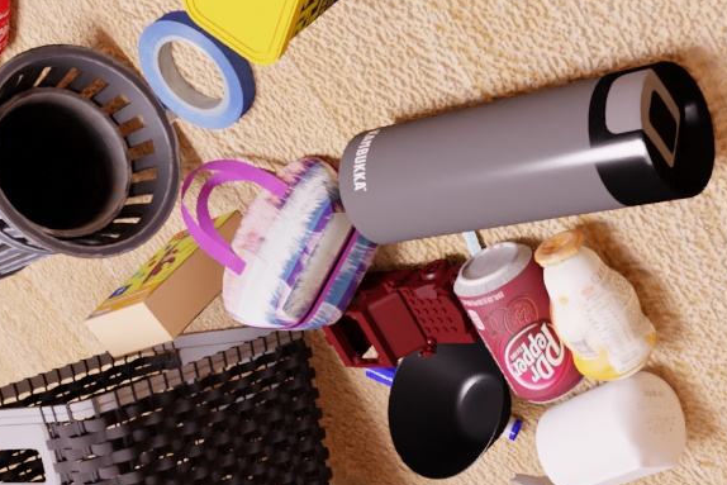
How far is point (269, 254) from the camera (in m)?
0.865
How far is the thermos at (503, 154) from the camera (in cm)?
75.1
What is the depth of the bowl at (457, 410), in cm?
93.8
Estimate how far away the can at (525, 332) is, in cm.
85.7
